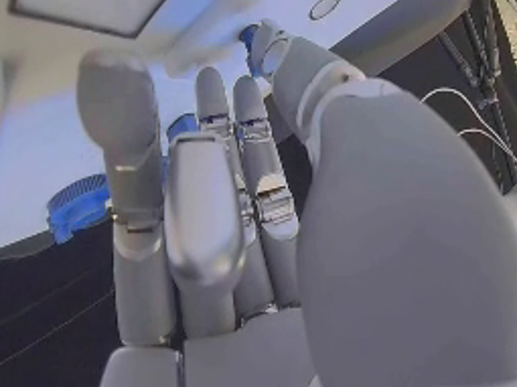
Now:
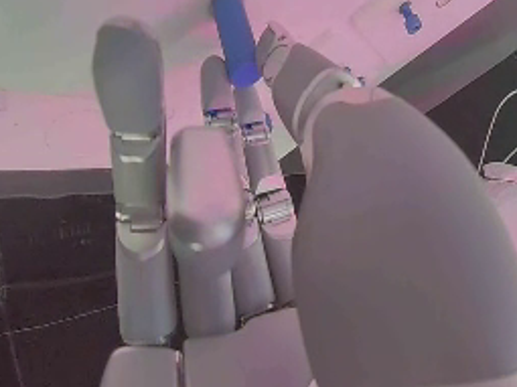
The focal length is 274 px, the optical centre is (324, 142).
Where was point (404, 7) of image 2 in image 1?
[248, 35]
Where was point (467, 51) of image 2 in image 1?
[377, 46]
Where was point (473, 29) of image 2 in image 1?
[381, 26]
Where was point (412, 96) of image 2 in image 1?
hidden
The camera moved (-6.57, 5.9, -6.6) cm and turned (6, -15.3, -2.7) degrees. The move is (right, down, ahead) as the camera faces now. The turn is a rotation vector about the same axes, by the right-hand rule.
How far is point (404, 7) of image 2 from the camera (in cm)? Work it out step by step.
In image 1: (248, 35)
Lens distortion: too large to triangulate
Depth ≈ 20.9 cm
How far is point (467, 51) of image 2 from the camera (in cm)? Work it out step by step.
In image 1: (377, 46)
Lens distortion: too large to triangulate
Depth ≈ 42.2 cm
